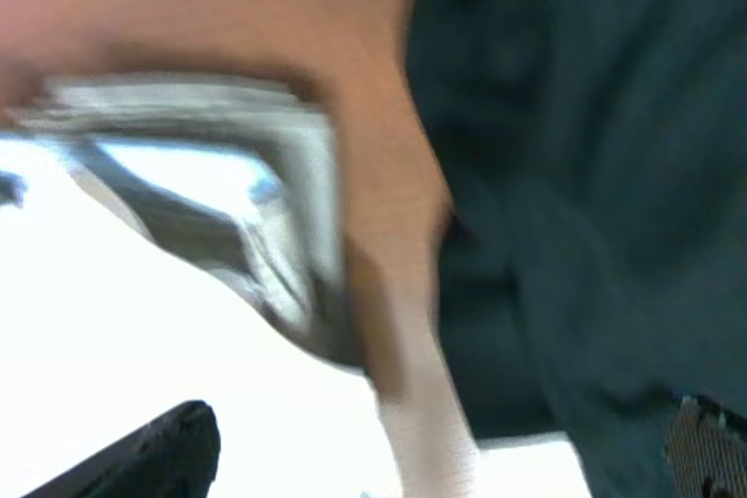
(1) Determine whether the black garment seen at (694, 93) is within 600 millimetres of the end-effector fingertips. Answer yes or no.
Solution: Yes
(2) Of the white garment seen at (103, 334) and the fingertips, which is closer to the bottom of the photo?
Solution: The fingertips
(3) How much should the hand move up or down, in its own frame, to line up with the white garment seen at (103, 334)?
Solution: Down: 82 millimetres
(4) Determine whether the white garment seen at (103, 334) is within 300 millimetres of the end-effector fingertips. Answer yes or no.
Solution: Yes
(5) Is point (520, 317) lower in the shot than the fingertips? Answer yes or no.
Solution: No
